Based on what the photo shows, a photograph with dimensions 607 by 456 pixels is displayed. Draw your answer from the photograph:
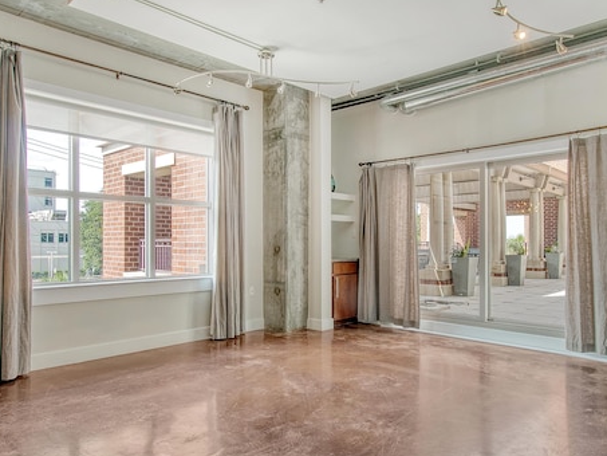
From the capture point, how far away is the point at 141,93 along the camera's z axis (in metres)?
4.95

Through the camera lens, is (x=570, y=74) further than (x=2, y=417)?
Yes

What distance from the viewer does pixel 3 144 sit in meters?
3.88

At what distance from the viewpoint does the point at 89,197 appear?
4614 mm

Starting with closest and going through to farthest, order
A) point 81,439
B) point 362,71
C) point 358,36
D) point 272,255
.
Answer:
point 81,439 → point 358,36 → point 362,71 → point 272,255

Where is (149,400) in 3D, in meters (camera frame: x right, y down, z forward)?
(-1.14, 1.28, 3.32)

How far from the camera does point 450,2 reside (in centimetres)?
350

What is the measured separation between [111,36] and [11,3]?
85 cm

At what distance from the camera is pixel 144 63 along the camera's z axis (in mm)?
4978

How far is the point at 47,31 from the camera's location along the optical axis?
4.28 metres

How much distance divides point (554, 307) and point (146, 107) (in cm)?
575

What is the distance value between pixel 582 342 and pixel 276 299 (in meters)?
3.44

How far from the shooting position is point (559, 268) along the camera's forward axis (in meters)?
6.33

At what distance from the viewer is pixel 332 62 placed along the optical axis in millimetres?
4717

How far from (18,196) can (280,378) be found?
271cm

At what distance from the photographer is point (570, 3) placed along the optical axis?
3472mm

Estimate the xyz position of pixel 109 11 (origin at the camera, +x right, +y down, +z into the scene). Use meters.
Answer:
(-1.57, -1.74, 3.76)

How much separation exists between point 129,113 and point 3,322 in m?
2.35

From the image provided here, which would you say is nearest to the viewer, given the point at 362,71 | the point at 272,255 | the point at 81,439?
the point at 81,439

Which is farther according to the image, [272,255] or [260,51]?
[272,255]

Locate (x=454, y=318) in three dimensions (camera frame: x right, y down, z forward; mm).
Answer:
(1959, 1172, 5759)

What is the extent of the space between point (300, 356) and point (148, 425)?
6.48 ft

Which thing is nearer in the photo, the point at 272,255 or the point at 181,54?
the point at 181,54
